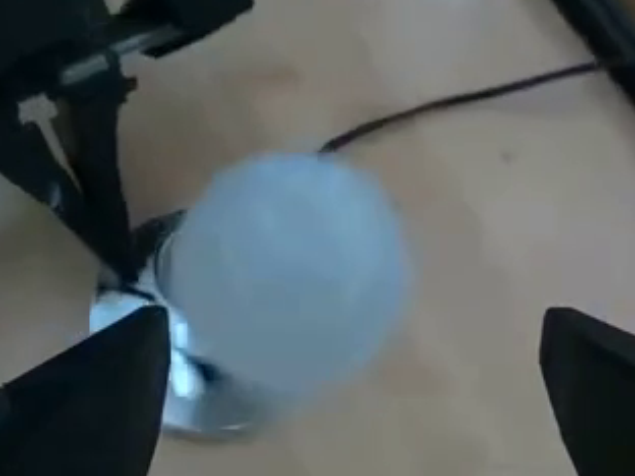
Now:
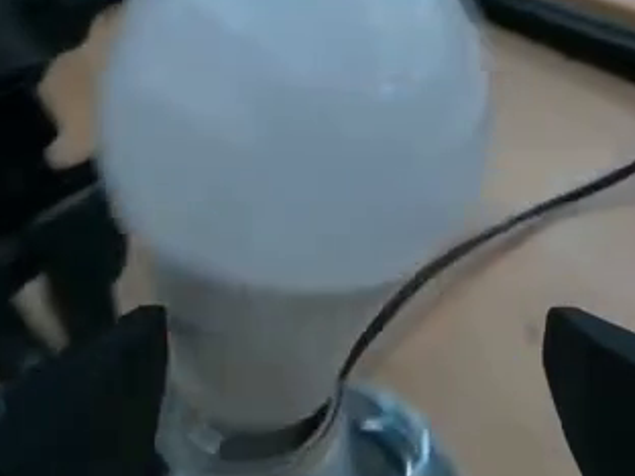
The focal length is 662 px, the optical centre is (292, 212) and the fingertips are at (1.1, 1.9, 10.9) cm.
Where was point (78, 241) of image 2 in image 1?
[96, 90]
